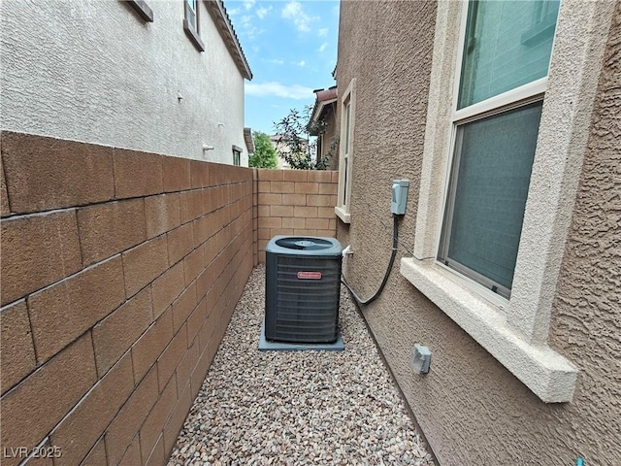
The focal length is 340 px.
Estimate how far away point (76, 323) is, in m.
1.250
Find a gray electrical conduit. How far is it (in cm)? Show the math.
Pixel: (387, 269)
Edges: (358, 304), (398, 217)
Size in the image = √((398 − 358)² + (304 − 217)²) = 96 px
Actual size ≈ 65.5 cm
Distance = focal length × actual size / size in the image = 340 × 65.5 / 96 = 232.0 cm
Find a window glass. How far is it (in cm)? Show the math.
Pixel: (489, 194)
Edges: (475, 280), (505, 113)
Size in the image = √((505 − 475)² + (280 − 113)²) = 170 px
Actual size ≈ 82.2 cm
Distance = focal length × actual size / size in the image = 340 × 82.2 / 170 = 164.4 cm
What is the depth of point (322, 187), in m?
4.635
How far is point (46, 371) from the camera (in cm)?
116.2
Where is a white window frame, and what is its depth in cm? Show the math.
Pixel: (345, 151)
Edges: (343, 221), (351, 80)
Size in the image = √((351 − 343)² + (221 − 80)²) = 141 px
Actual size ≈ 173.9 cm
Distance = focal length × actual size / size in the image = 340 × 173.9 / 141 = 419.3 cm
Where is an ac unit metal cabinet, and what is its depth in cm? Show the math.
Pixel: (302, 289)
Edges: (300, 342), (304, 237)
Size in the image = √((304 − 300)² + (342 − 237)²) = 105 px
Actual size ≈ 82.8 cm
Distance = focal length × actual size / size in the image = 340 × 82.8 / 105 = 268.1 cm
